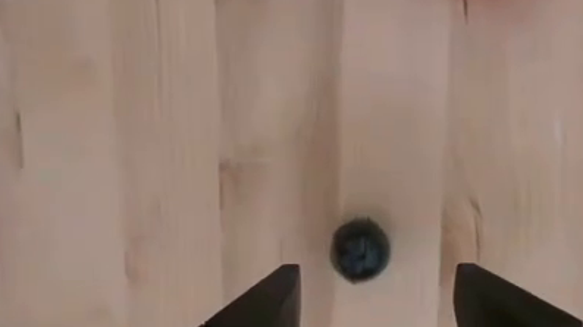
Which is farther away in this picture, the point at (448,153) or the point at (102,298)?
point at (102,298)

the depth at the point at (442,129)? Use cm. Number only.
17.3

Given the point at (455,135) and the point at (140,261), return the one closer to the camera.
point at (455,135)

